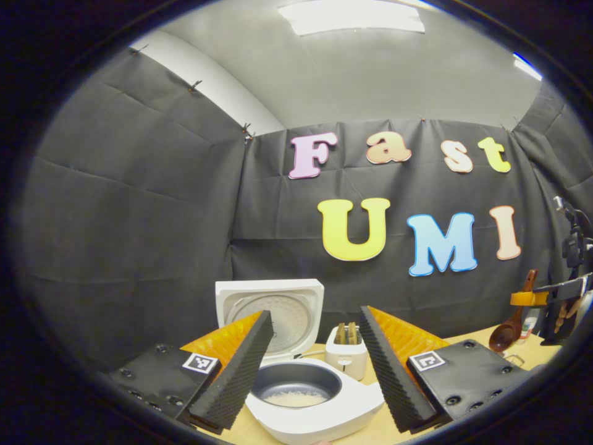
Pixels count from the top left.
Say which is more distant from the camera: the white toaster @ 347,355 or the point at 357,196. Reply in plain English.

Of the white toaster @ 347,355 and the point at 357,196, the one with the larger depth is the point at 357,196.

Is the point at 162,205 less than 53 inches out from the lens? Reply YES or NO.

YES

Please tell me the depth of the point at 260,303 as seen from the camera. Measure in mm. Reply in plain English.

The point at 260,303 appears at a camera distance of 396 millimetres.

